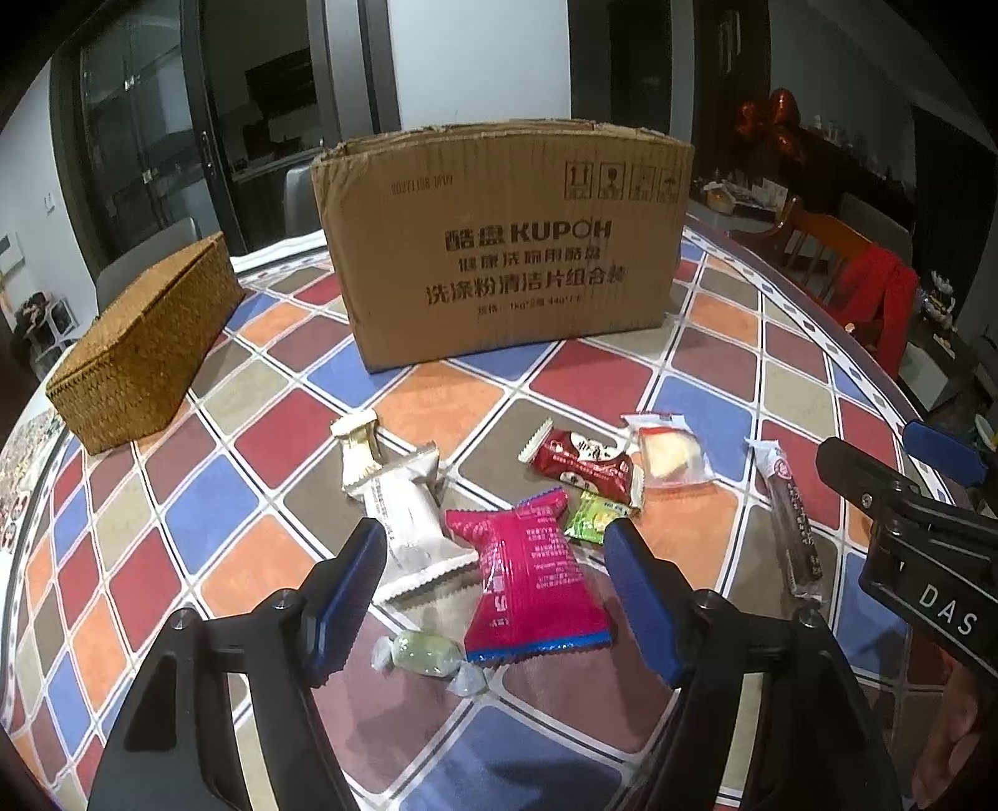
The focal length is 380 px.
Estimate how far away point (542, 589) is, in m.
0.133
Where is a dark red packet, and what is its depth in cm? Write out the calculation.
Location: (569, 457)
Edges: (529, 440), (643, 488)
Span in the image = √((643 - 529)² + (488 - 440)²) = 124 px
Physical span ≈ 6.4 cm
Depth = focal length × physical span / span in the image = 380 × 6.4 / 124 = 19.6 cm
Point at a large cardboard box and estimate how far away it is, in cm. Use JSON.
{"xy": [469, 237], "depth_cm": 20.0}
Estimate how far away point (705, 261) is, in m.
0.383
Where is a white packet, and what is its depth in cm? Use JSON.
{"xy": [673, 460], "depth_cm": 18.7}
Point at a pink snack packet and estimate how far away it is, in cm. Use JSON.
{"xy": [535, 606], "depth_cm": 13.0}
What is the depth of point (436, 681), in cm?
13.1
